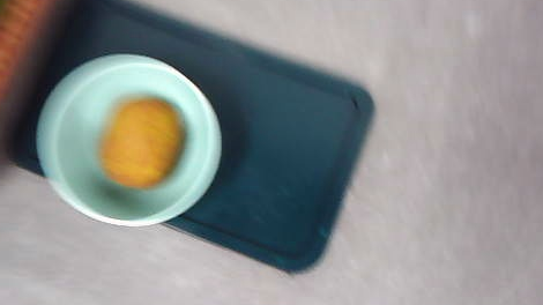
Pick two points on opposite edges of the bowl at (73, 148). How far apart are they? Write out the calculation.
True size: about 12.4 cm
Edges: (128, 54), (128, 225)
Size in pixels = 225 - 54 = 171 px
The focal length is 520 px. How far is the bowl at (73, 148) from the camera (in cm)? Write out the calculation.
Depth = focal length * true size / size in pixels = 520 * 12.4 / 171 = 37.7 cm
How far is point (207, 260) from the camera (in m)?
0.409
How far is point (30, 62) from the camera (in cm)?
43.6
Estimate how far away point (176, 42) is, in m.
0.436
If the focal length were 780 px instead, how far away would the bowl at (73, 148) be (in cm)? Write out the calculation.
Depth = focal length * true size / size in pixels = 780 * 12.4 / 171 = 56.6 cm
